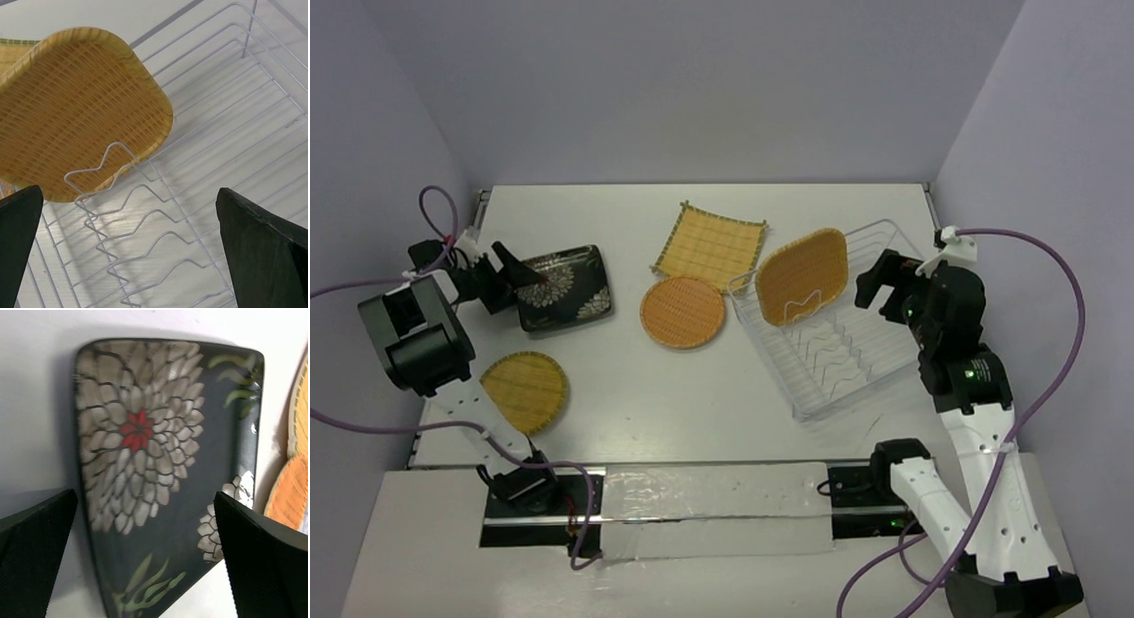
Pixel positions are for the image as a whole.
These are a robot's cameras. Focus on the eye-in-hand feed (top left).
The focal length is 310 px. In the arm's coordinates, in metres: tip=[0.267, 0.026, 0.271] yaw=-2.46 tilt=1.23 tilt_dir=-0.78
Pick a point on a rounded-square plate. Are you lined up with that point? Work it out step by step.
Rounded-square plate: at (62, 110)
Spot straight below the gripper: (198, 236)
Error right in the picture: about -0.108 m
Error up in the picture: about 0.112 m
Picture right, in the arm's axes = (cos(yaw), sin(yaw)) = (cos(-2.46), sin(-2.46)) = (-0.777, -0.630)
Picture up, in the arm's axes = (-sin(yaw), cos(yaw)) = (0.630, -0.777)
Move = error right * picture right + error up * picture up = -0.108 * (-0.777, -0.630) + 0.112 * (0.630, -0.777) = (0.154, -0.019) m
Target = tip + move = (0.267, 0.026) + (0.154, -0.019) = (0.421, 0.007) m
Distance to move = sqrt(0.154^2 + (-0.019)^2) = 0.155 m
Lined up (within 0.02 m)? 0.155 >= 0.02, so no
